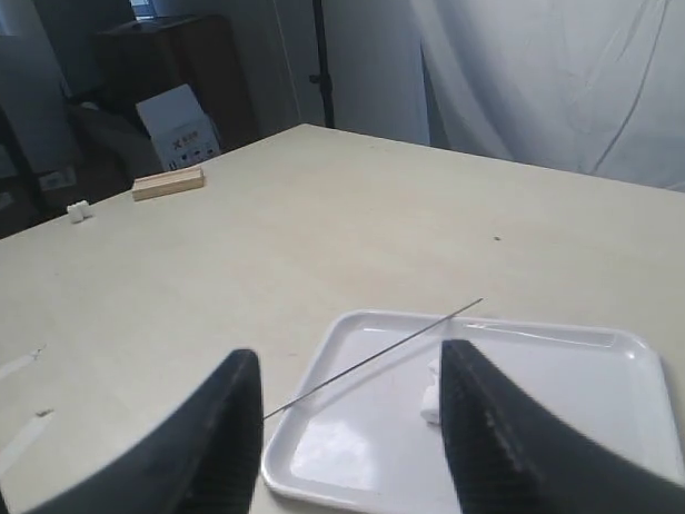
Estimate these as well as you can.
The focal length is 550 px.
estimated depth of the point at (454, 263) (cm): 58
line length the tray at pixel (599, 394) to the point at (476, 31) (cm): 76
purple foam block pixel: Not in view.
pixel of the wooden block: (169, 181)
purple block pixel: No purple block visible.
